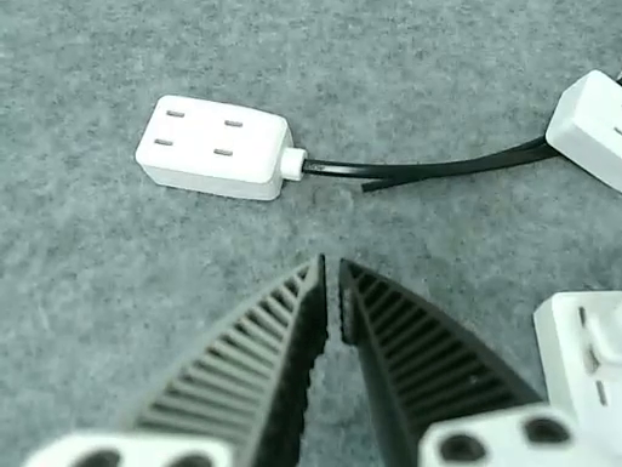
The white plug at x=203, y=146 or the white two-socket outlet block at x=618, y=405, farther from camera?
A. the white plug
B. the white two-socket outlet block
A. the white plug

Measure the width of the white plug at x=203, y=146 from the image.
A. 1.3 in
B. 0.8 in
A. 1.3 in

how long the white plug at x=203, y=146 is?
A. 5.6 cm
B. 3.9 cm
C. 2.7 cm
A. 5.6 cm

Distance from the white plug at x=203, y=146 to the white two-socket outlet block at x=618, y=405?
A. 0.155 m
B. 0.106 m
A. 0.155 m

